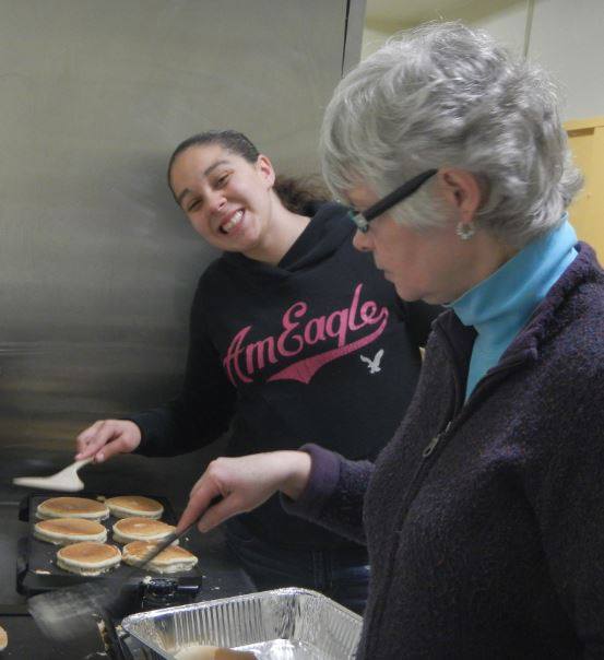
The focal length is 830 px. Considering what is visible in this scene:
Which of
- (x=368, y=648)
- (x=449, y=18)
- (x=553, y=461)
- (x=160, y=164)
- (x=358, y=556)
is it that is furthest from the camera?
(x=449, y=18)

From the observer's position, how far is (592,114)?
3.01 m

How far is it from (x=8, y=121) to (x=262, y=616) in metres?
1.06

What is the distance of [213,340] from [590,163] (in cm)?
195

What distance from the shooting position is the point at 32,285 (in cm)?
163

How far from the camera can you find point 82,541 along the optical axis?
4.39 ft

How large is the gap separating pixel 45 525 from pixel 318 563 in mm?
454

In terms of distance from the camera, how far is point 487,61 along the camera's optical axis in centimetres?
72

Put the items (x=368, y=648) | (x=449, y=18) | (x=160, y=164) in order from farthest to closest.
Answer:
1. (x=449, y=18)
2. (x=160, y=164)
3. (x=368, y=648)

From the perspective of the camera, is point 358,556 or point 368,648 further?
point 358,556

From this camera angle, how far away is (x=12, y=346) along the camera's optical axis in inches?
64.2

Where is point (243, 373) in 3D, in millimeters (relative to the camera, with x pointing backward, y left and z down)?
(-1439, 102, 75)

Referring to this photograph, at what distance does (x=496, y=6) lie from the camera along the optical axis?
3812mm

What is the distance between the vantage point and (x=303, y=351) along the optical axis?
54.8 inches

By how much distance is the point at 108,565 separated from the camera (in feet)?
4.17

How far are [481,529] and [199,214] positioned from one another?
0.92m

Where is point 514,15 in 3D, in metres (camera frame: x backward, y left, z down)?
(-3.65, -0.94, -1.38)

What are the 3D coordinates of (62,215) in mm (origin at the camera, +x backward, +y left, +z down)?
(-1632, 471, -225)

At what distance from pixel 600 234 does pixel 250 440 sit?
6.19 ft

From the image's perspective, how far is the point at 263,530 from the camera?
1.42m

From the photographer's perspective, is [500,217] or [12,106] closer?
[500,217]

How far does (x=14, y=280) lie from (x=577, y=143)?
2.14 meters
